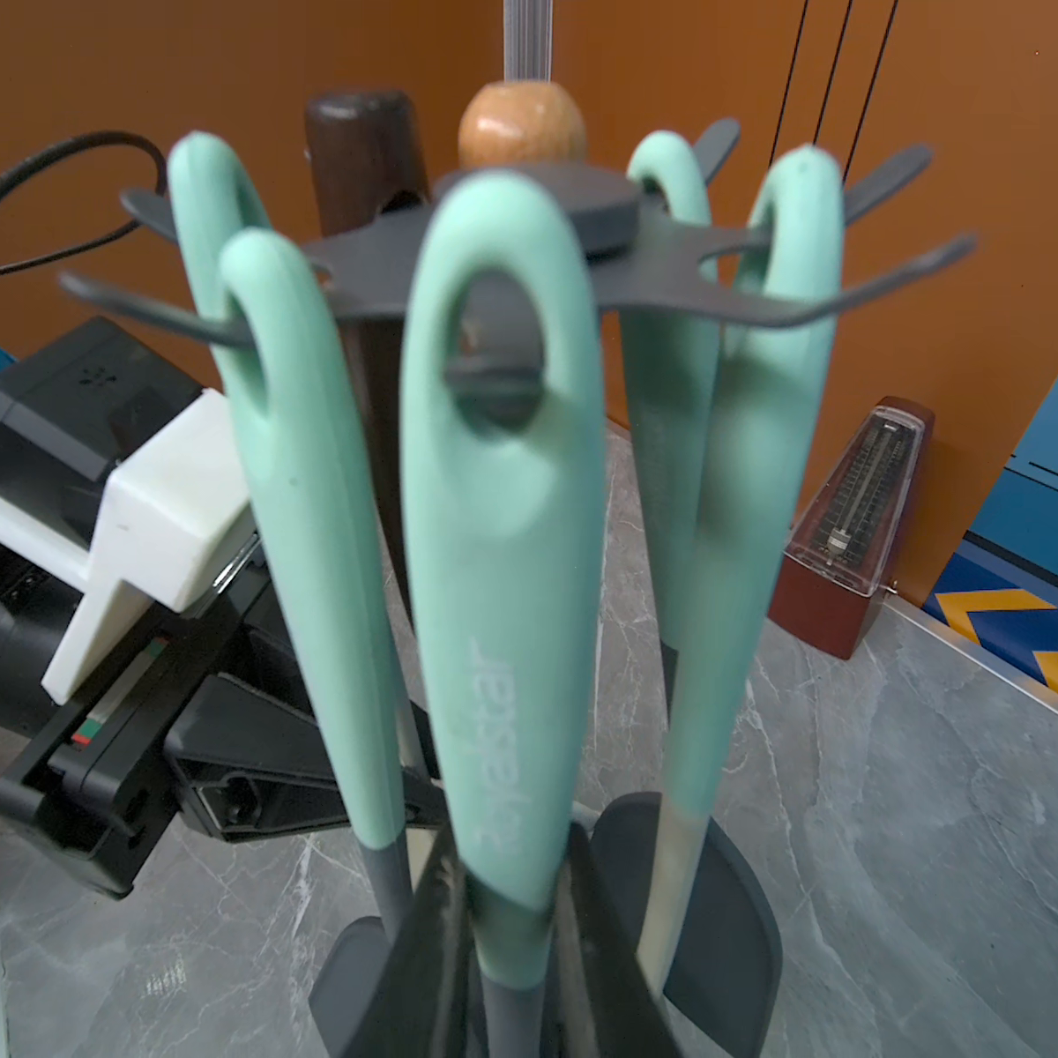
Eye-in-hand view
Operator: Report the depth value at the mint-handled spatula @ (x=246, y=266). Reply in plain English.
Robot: Approximately 58mm.
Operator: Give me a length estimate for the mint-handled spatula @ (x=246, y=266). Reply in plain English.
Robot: Roughly 108mm at its longest.
